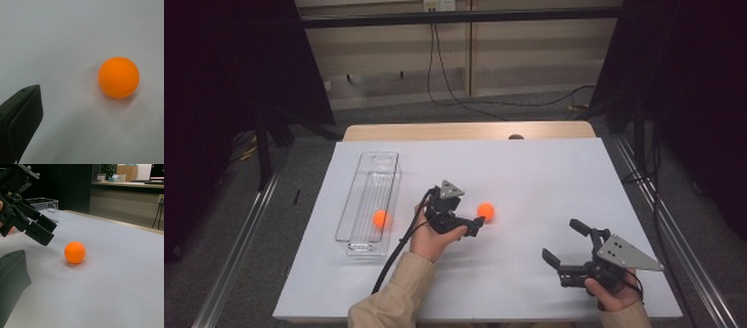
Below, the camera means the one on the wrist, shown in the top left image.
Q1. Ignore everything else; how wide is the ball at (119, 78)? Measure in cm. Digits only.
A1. 3.8

